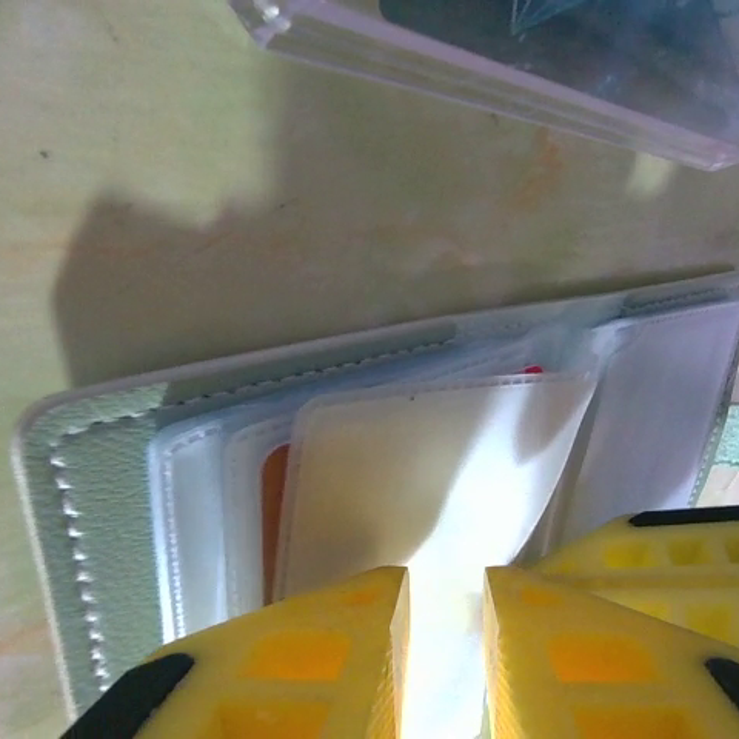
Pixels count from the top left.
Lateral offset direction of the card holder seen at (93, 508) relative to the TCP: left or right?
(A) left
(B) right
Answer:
A
